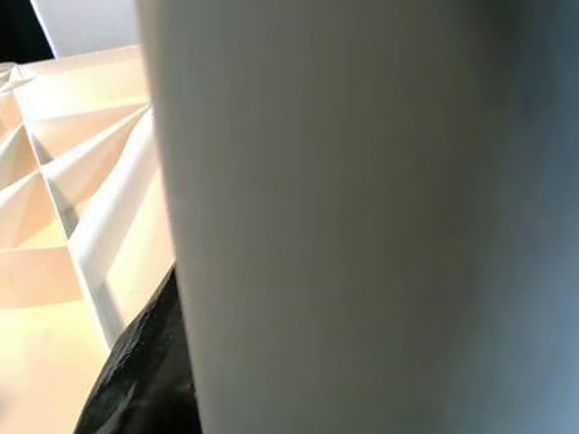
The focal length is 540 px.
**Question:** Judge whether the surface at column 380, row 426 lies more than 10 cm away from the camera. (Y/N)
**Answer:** N.

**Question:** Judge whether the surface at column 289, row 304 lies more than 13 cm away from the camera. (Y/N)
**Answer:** N.

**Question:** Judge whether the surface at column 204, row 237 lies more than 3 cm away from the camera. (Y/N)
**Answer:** Y.

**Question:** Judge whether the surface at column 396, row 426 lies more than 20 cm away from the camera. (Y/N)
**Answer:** N.

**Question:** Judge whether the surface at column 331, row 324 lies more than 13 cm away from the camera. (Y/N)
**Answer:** N.

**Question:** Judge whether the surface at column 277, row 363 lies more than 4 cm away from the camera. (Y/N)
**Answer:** Y.

